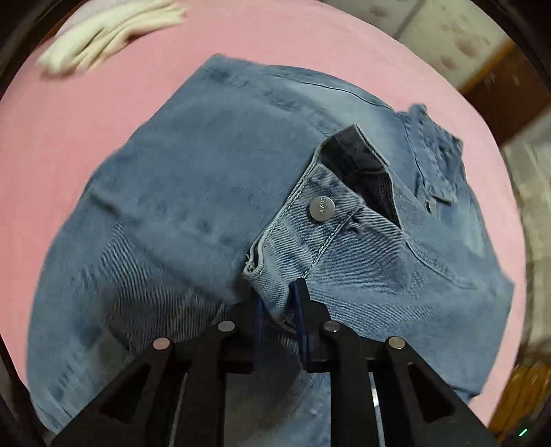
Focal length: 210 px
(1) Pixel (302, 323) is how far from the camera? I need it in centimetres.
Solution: 8
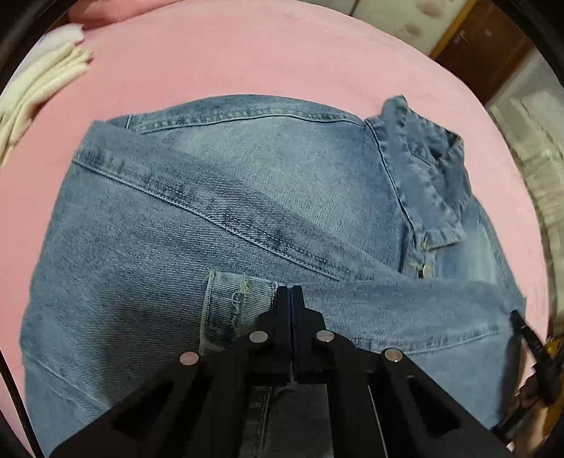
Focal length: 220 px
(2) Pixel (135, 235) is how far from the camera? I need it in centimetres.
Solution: 10
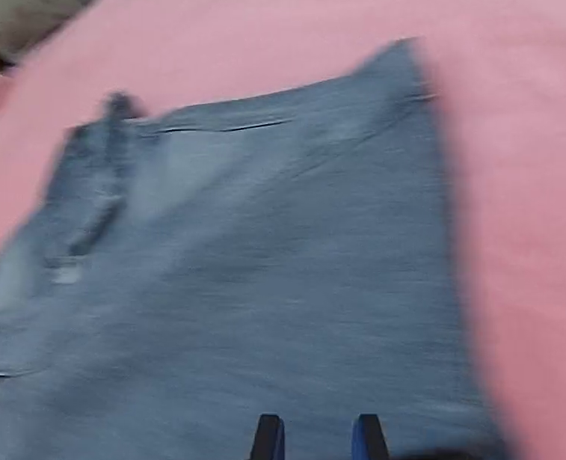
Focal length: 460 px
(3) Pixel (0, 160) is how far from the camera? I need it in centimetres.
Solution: 73
